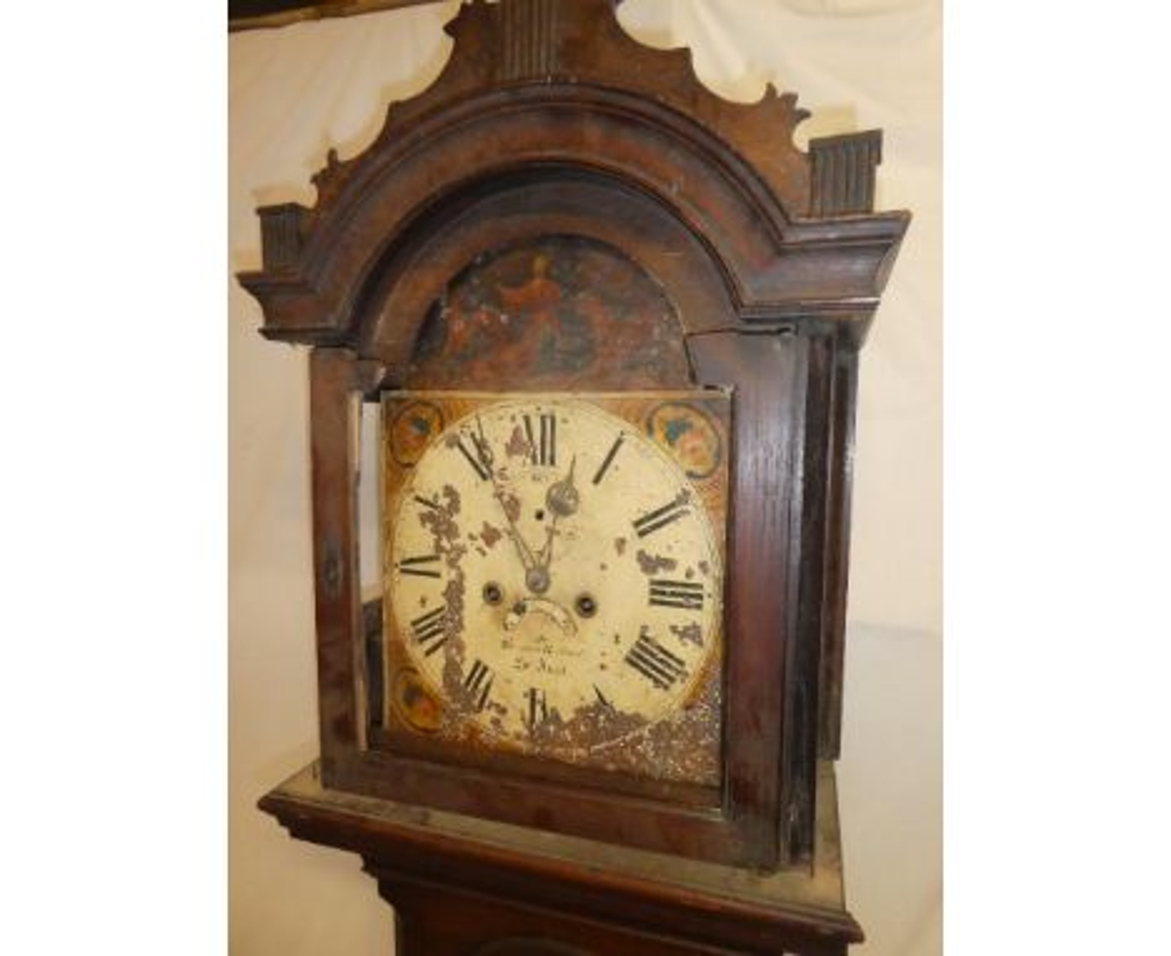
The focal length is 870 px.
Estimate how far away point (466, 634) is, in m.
0.773
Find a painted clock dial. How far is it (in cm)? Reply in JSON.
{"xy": [551, 566], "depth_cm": 74.3}
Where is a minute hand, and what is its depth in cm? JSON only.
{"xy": [501, 501], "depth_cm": 75.6}
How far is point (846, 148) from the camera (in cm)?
62.4
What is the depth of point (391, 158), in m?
0.718
